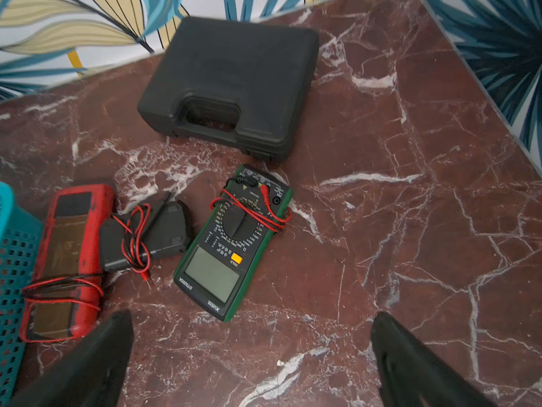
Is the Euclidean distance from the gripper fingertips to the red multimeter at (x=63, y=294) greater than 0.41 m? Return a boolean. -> False
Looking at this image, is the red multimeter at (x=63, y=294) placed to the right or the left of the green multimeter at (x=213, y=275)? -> left
